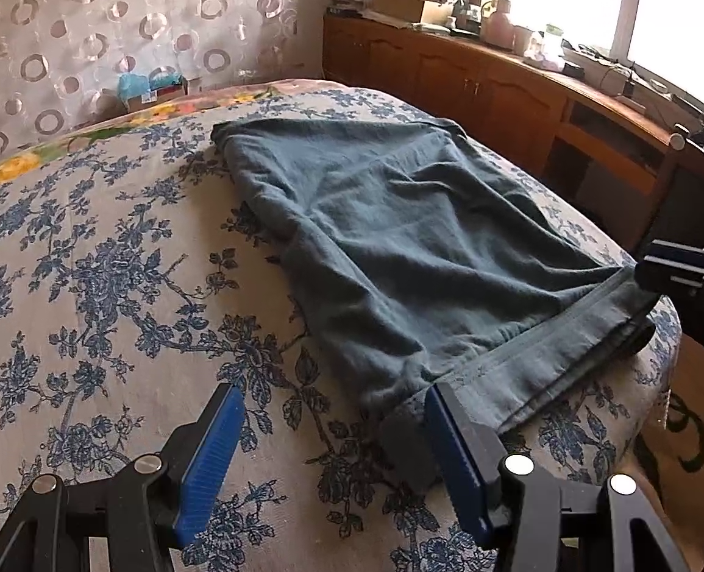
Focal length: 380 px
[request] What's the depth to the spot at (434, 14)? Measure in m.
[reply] about 1.332 m
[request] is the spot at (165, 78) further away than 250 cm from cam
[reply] no
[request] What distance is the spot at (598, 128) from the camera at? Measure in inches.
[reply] about 37.2 in
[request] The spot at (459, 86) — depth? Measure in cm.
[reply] about 129.9 cm
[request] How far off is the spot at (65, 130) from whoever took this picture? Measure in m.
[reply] about 1.343 m
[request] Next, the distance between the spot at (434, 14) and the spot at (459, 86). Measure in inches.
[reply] about 16.9 in
